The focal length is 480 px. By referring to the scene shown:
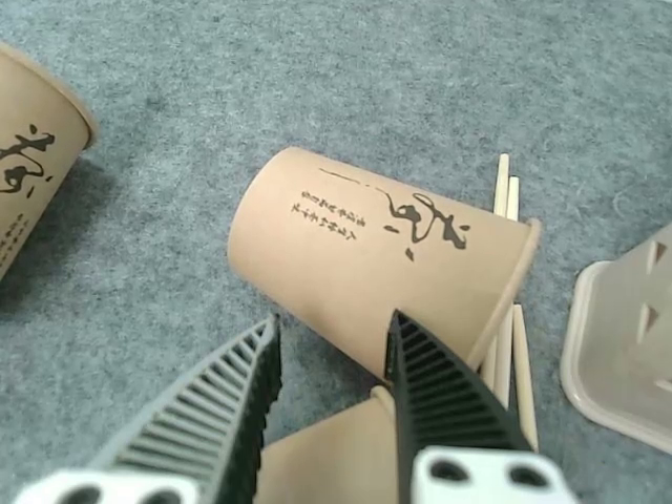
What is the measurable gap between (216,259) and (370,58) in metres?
0.137

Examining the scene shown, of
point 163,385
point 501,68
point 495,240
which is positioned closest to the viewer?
point 495,240

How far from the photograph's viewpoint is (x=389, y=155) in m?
0.231

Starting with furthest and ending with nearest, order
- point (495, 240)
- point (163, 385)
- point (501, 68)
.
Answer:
point (501, 68) → point (163, 385) → point (495, 240)

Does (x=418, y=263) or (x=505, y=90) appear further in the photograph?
(x=505, y=90)

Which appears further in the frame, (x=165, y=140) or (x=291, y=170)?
(x=165, y=140)

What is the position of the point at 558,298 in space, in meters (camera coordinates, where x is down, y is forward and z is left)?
(0.021, 0.206, -0.099)

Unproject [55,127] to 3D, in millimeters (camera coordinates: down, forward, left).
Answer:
(-45, 176, 100)

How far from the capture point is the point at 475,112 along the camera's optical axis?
244mm

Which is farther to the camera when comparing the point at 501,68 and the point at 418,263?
the point at 501,68

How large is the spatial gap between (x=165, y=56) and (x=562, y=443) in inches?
9.99

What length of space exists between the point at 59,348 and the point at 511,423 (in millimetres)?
171

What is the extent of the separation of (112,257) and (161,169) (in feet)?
0.153

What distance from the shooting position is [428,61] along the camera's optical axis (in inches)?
10.06

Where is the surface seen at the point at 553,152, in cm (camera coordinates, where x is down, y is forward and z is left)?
(-4.8, 23.6, -11.2)

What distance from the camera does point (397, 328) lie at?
12.2 centimetres

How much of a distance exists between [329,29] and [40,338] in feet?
0.674

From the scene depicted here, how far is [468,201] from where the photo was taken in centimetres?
22.4

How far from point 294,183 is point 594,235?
14.8cm

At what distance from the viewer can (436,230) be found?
0.454 ft

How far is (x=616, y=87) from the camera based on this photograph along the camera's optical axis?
0.254 m

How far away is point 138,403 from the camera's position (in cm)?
18.0

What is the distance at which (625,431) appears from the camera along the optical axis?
0.596ft
